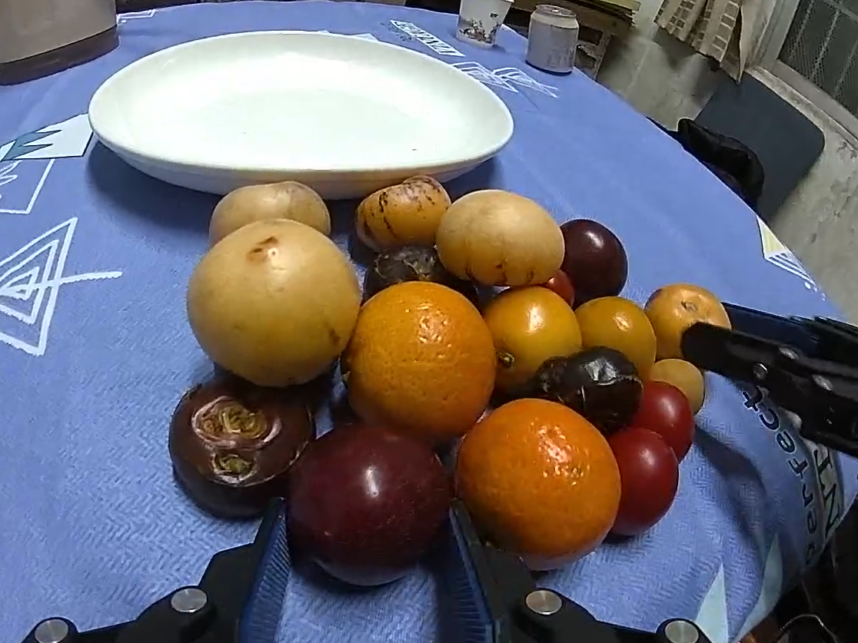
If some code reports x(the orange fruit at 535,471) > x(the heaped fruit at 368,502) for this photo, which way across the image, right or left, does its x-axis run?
Right.
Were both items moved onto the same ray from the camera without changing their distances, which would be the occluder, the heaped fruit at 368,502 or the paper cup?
The heaped fruit.
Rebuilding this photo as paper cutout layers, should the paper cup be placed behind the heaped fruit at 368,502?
Yes.
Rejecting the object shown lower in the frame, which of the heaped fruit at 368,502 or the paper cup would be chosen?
The paper cup.
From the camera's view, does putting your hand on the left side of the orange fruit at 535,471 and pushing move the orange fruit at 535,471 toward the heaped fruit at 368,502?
No.
